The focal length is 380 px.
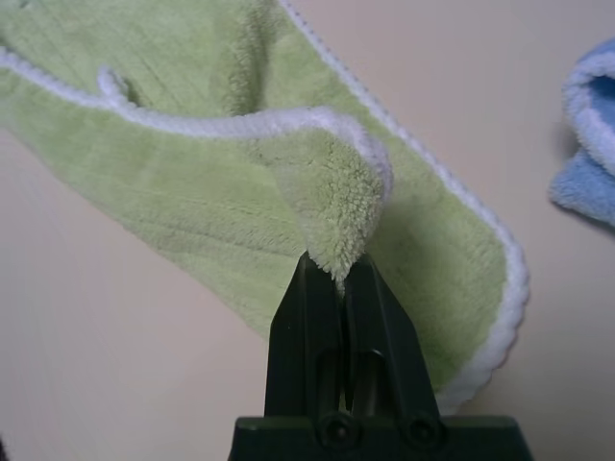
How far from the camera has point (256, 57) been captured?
206mm

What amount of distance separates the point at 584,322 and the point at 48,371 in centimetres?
27.1

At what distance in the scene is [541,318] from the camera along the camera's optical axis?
6.37 inches

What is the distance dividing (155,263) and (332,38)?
0.547 ft

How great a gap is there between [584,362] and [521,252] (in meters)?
0.050

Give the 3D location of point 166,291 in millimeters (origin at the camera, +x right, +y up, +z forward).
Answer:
(-75, -34, 208)

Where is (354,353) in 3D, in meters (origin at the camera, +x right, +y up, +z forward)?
(0.011, -0.027, 0.082)

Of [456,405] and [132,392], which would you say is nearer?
[456,405]

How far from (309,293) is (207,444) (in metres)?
0.128

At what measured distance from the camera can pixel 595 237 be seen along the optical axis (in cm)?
16.4

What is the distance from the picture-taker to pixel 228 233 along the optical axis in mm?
174

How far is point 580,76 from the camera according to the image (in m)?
0.145

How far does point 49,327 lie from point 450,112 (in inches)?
10.02

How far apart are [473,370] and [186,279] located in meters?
0.146

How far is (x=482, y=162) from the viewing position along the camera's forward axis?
0.603 ft

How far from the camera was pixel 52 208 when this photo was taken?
242mm

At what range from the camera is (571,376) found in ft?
0.506

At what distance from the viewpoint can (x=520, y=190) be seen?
0.579 ft

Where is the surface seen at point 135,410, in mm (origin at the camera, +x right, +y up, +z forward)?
(-86, -93, 194)

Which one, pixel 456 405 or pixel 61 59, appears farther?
pixel 61 59

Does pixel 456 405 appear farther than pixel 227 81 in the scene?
No
